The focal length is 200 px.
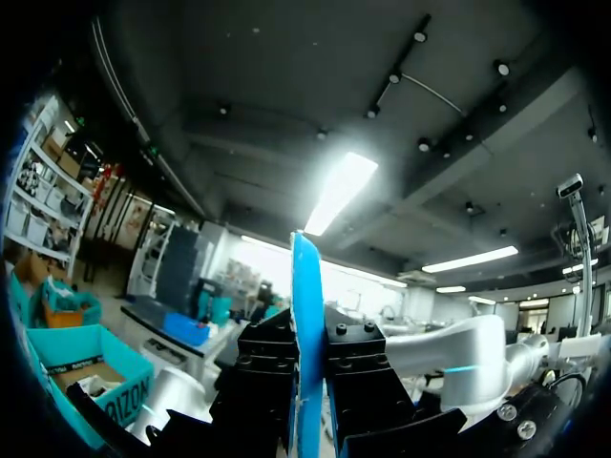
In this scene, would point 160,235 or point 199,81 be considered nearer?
point 199,81

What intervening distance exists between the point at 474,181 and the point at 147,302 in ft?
12.306

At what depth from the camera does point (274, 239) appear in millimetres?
4669

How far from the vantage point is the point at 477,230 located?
2.529m

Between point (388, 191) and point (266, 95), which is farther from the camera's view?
point (388, 191)

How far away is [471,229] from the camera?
8.480 ft

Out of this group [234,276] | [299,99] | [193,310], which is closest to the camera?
[193,310]

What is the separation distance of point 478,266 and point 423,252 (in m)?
1.612

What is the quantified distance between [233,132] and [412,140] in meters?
2.250

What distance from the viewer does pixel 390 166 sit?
2.348 metres

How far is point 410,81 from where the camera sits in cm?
120.4

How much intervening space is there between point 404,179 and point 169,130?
131.66 inches

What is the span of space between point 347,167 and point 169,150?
2.592 m

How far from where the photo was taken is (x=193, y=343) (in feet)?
3.469

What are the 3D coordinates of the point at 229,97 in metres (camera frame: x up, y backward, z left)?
(1.647, -1.867, 0.983)

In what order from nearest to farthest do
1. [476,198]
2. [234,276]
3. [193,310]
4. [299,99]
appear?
[193,310], [299,99], [476,198], [234,276]

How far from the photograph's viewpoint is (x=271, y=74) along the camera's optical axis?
1514mm

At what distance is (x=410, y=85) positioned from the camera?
1243 millimetres

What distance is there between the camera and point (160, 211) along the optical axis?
3439 mm

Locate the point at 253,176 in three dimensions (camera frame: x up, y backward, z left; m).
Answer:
(0.998, -3.229, 0.982)

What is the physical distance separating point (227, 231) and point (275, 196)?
2044 millimetres

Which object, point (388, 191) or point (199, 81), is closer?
point (199, 81)

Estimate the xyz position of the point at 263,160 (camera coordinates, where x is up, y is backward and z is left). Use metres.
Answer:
(1.083, -2.758, 0.693)
